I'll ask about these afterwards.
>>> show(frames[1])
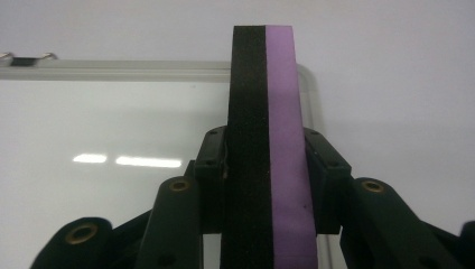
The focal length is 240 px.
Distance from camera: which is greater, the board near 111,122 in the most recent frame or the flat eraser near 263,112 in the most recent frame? the board
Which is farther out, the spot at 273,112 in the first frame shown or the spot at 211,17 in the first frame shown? the spot at 211,17 in the first frame shown
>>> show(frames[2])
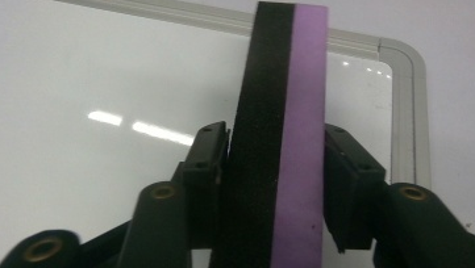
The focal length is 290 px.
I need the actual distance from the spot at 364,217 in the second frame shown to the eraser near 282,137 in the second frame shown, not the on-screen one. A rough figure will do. 3 cm
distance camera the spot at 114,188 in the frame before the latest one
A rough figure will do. 13 cm
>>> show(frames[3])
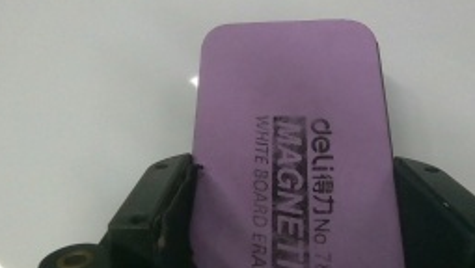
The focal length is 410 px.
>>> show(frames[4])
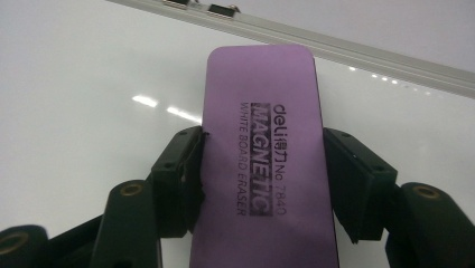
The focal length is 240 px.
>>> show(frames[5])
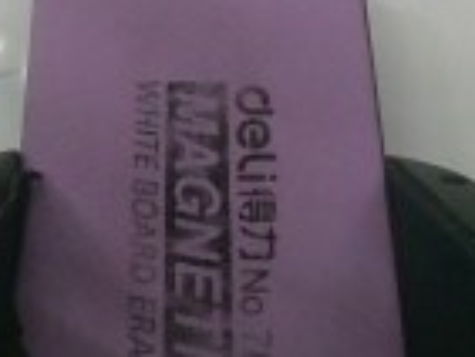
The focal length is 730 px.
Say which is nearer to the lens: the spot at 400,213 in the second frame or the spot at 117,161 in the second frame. the spot at 400,213 in the second frame
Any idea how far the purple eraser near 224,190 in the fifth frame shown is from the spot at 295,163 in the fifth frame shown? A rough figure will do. 1 cm
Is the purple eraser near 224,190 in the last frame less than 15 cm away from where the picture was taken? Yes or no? yes
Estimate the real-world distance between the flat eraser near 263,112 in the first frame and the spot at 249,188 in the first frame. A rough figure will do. 3 cm
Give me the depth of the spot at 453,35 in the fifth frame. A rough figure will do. 15 cm
